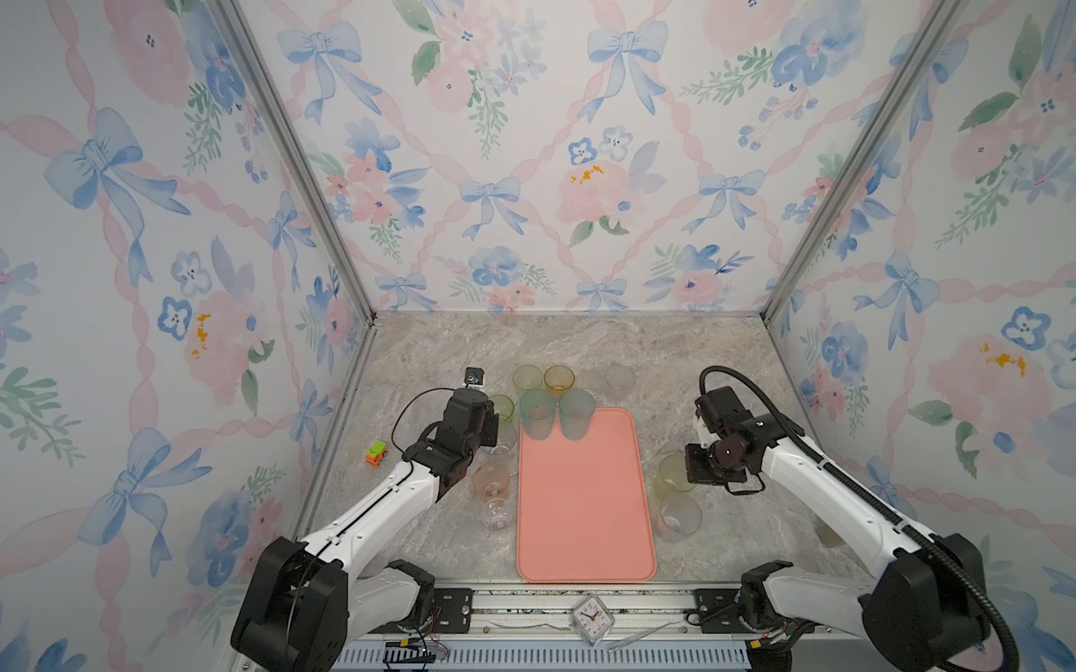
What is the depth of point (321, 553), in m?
0.433
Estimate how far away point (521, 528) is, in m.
0.846
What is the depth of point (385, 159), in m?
0.934
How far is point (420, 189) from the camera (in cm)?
99.1
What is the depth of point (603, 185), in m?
0.984
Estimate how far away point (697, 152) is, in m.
0.927
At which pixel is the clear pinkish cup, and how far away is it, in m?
(678, 518), 0.854 m
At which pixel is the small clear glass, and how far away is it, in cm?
(496, 513), 86.9 cm
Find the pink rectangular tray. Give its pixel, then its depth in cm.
(581, 516), 86.0 cm
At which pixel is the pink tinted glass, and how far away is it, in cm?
(491, 482), 90.7 cm
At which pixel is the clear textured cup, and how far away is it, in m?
(621, 377), 1.009 m
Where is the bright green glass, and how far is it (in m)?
(503, 404), 0.965 m
